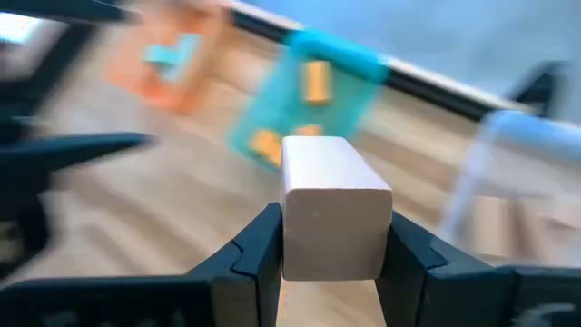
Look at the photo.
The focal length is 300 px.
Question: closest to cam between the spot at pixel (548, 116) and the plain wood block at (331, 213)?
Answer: plain wood block at (331, 213)

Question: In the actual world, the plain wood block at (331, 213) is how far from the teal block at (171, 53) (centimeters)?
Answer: 52.8

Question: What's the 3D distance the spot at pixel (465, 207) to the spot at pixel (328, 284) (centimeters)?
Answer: 19.0

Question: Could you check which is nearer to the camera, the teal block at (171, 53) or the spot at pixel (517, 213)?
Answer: spot at pixel (517, 213)

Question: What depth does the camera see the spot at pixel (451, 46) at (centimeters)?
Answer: 139.7

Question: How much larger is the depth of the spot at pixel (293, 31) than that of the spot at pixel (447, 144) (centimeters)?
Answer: 8.0

